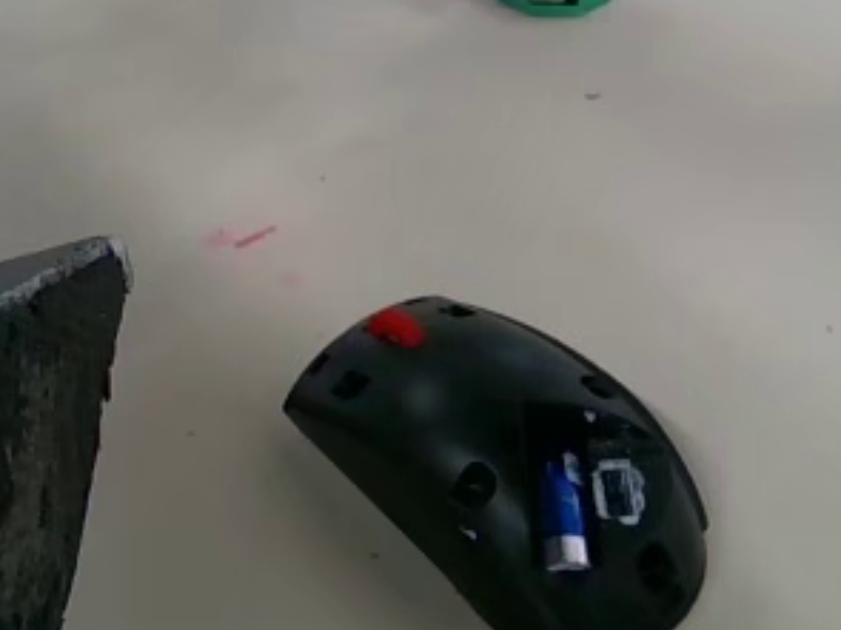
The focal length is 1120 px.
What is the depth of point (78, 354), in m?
0.09
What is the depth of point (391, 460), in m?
0.25
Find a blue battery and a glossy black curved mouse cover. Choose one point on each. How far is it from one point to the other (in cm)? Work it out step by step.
Blue battery: pixel (563, 508), depth ≈ 23.4 cm
Glossy black curved mouse cover: pixel (494, 440), depth ≈ 24.4 cm
Offset across the image ≈ 1.8 cm
Depth offset = 24.4 − 23.4 = 1.0 cm
Straight-line distance = √(offset across the image² + depth offset²) = √(1.8² + 1.0²) = 2.1 cm
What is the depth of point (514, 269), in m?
0.32
